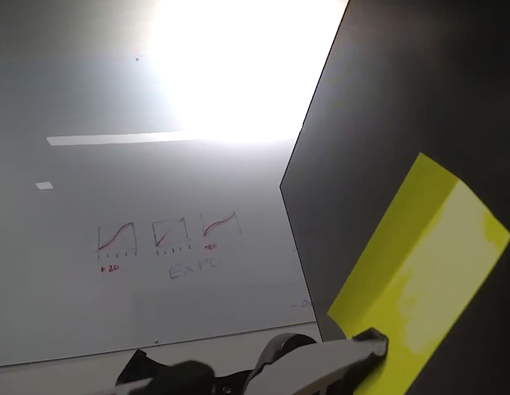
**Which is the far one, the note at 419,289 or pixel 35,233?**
pixel 35,233

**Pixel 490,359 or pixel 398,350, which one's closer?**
pixel 398,350

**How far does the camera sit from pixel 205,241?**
194 centimetres

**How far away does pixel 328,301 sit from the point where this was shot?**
59 centimetres

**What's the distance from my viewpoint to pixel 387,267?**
17 centimetres

